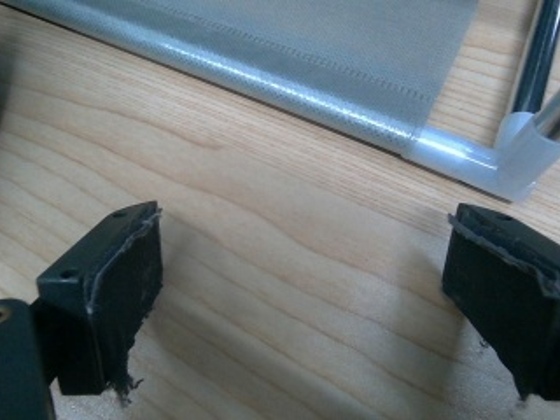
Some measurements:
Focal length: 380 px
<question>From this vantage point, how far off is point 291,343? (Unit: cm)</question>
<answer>Approx. 10.2 centimeters</answer>
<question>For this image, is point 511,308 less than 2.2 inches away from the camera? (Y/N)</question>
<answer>N</answer>
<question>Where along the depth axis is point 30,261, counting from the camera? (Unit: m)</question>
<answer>Approx. 0.116 meters</answer>
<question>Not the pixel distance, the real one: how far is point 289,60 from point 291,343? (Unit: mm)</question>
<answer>Approx. 102 millimeters</answer>
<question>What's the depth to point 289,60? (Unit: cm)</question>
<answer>Approx. 14.5 centimeters</answer>
